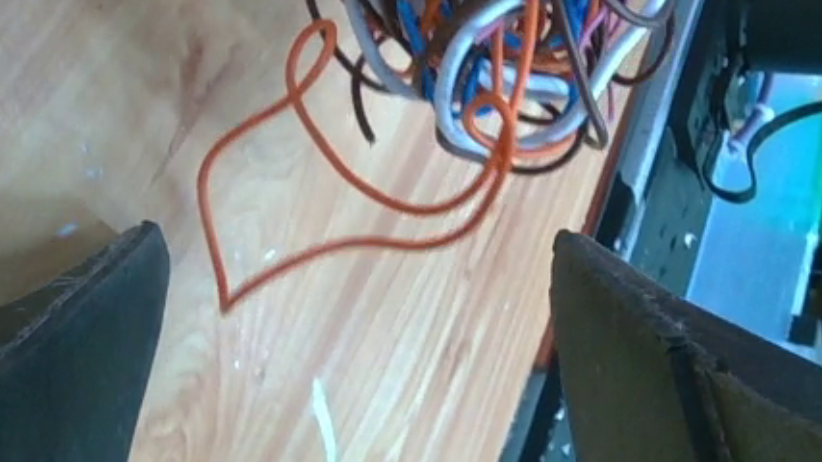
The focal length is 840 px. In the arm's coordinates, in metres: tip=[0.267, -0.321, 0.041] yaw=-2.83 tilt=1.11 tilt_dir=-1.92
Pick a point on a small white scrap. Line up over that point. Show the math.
Small white scrap: at (316, 391)
Spot straight below the gripper: (219, 221)
Offset right in the image: about 0.036 m
Offset up in the image: about -0.048 m
Image right, in the arm's axes = (cos(yaw), sin(yaw)) = (cos(-2.83), sin(-2.83)) = (-0.952, -0.307)
Image up, in the arm's axes = (-sin(yaw), cos(yaw)) = (0.307, -0.952)
Move = offset right * image right + offset up * image up = 0.036 * (-0.952, -0.307) + (-0.048) * (0.307, -0.952) = (-0.049, 0.035) m
Target = tip + move = (0.267, -0.321) + (-0.049, 0.035) = (0.218, -0.286) m
Length of the move = sqrt((-0.049)^2 + 0.035^2) = 0.060 m
Already lined up (within 0.02 m)? 0.060 >= 0.02, so no
